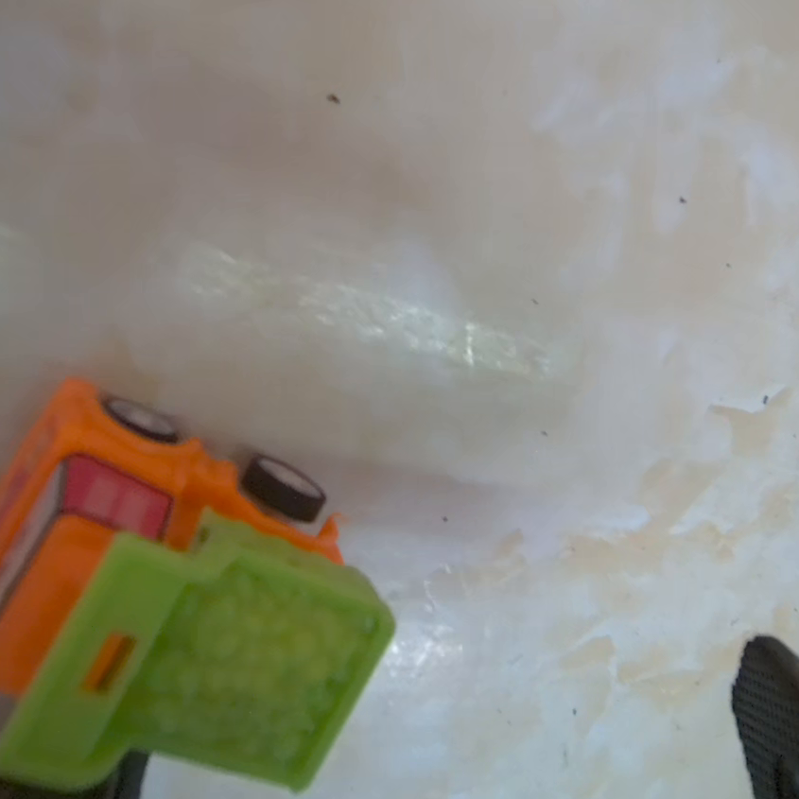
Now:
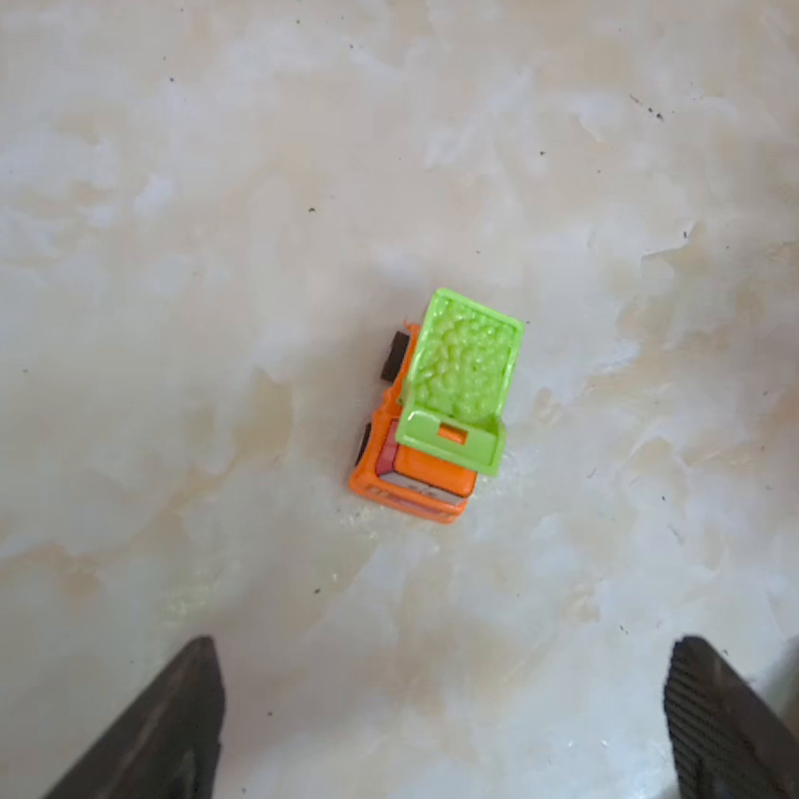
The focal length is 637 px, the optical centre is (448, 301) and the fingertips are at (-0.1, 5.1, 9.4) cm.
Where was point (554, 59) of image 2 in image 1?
[767, 68]
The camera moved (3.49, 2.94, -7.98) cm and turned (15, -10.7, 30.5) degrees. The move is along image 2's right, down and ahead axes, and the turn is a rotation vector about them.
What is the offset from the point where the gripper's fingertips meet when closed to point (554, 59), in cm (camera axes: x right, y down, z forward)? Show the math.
Same point in image 1: (767, 68)
Lens distortion: small
Without the rotation = (767, 68) rotated by (-15, 10.7, -30.5) degrees = (761, 67)
Parallax in x = 761 - 554 = 207 px
Pixels from centre = 761 - 448 = 313 px
Depth = (focal length · move right - pixels from centre · move ahead) / parallax = (637 · 3.49 - 313 · (-7.98)) / 207 = (2223.13 - (-2497.74)) / 207 = 4720.87 / 207 = 22.8 cm
Right of the camera ≈ 3.8 cm
Down from the camera ≈ -8.1 cm
Offset = (right, down, depth) - fingertips = (3.8, -8.1, 22.8) - (-0.1, 5.1, 9.4) = (3.9, -13.2, 13.4) cm
Between the fingers? no
